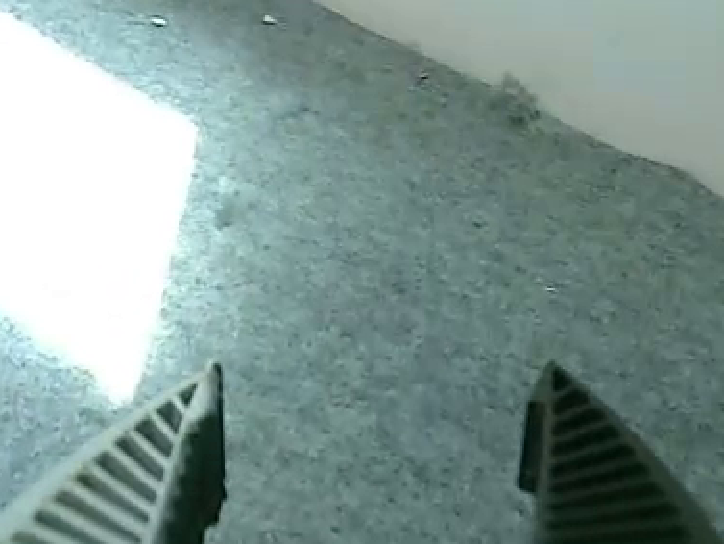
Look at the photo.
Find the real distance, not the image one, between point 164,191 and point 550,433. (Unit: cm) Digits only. 23.5
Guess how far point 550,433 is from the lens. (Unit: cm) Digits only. 11.8
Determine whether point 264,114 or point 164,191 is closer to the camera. point 164,191
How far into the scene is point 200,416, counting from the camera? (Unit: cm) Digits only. 11.7
